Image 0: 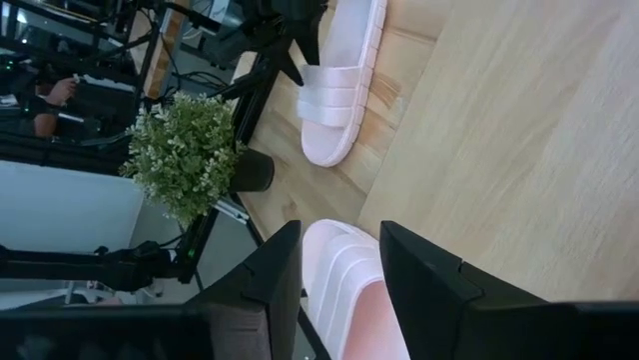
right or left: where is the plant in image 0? left
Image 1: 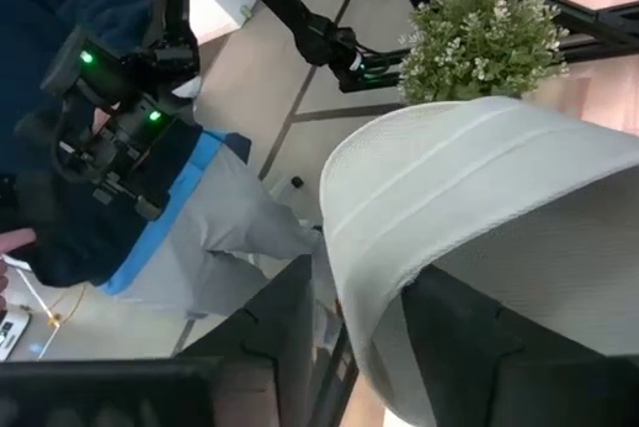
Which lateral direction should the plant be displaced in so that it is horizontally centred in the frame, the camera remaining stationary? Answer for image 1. left
